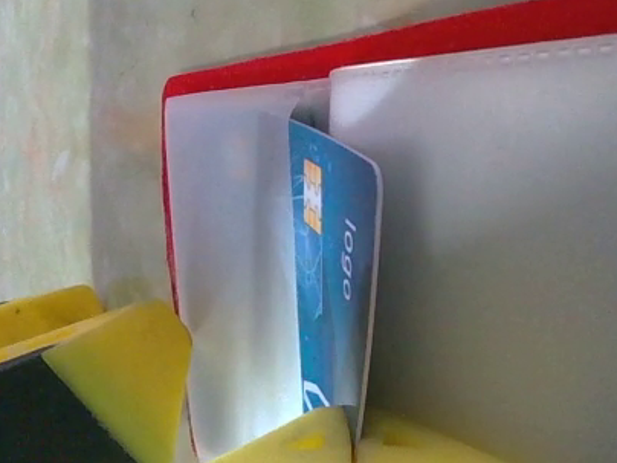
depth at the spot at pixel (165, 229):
17.2 cm
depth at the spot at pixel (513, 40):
7.6 cm
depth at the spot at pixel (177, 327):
14.5 cm
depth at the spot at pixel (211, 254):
14.4 cm
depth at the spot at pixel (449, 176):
8.4 cm
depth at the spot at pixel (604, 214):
6.8 cm
